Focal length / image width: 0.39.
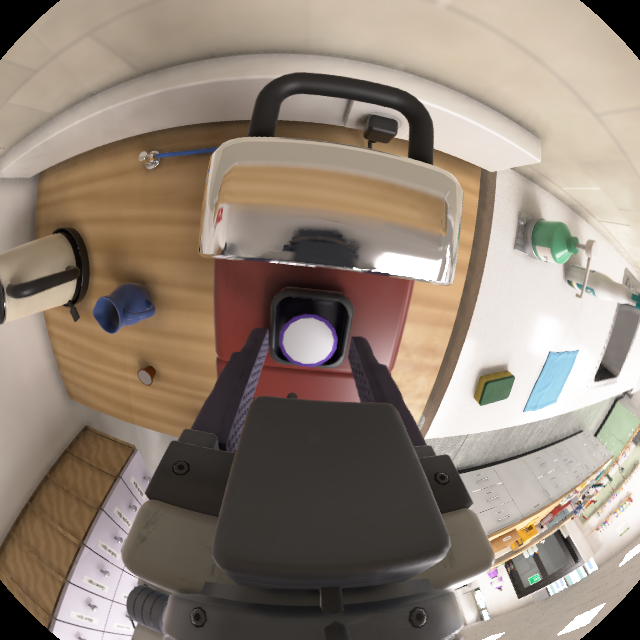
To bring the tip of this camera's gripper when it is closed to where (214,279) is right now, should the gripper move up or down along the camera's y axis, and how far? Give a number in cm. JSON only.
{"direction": "up", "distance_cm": 4.9}

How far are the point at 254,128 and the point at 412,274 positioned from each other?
0.239 ft

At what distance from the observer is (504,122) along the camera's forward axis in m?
0.173

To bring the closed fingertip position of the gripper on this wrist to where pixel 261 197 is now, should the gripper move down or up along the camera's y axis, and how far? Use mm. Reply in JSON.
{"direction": "up", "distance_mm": 50}

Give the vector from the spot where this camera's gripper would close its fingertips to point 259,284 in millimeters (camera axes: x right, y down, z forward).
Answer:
(-40, -43, 20)

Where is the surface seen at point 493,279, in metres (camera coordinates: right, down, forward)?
(0.328, -0.077, 0.387)

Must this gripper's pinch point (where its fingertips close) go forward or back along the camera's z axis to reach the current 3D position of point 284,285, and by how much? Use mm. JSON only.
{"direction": "forward", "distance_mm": 21}

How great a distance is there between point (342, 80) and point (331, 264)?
2.91 inches

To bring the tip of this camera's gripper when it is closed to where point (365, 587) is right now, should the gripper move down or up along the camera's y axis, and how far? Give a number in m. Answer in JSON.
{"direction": "down", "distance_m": 0.025}

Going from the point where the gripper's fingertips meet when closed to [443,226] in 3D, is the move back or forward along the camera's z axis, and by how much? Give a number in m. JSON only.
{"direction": "back", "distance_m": 0.102}

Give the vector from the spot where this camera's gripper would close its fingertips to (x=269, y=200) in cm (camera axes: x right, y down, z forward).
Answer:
(-0.7, -4.9, -10.6)

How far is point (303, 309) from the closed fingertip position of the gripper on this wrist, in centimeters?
3.3

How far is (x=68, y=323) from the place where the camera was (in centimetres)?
39.1

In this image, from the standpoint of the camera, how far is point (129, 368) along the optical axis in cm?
43.5

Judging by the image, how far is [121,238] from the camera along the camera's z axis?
0.342 metres

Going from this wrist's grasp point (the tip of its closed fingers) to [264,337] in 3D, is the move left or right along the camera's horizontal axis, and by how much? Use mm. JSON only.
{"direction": "left", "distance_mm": 26}

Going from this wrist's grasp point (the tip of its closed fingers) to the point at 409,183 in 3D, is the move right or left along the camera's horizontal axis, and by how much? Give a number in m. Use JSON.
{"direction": "right", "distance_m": 0.033}

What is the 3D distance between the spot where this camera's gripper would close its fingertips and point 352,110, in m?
0.266

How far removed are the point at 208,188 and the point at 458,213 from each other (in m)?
0.079

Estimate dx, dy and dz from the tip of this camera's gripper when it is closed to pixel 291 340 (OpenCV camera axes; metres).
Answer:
(-0.012, -0.002, 0.000)
